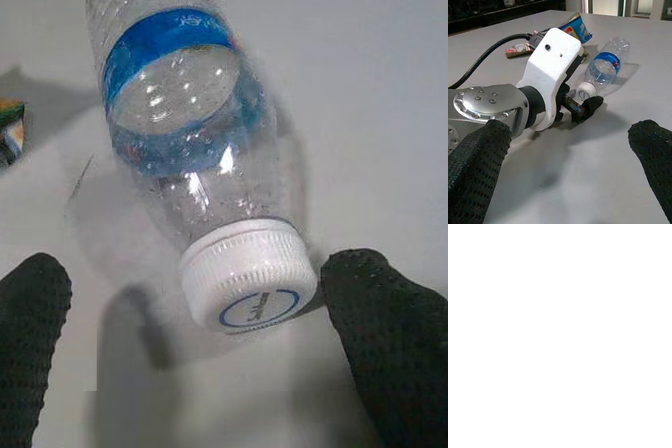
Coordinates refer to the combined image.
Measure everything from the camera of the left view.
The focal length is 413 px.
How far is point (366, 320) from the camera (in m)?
0.079
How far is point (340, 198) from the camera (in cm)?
12.2
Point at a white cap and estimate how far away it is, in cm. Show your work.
Location: (248, 279)
Edges: (186, 297), (306, 255)
Size in pixels = sqrt((306 - 186)^2 + (297 - 255)^2) = 127 px
True size ≈ 2.8 cm
Depth = focal length * true size / size in pixels = 413 * 2.8 / 127 = 9.1 cm
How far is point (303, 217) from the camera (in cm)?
12.3
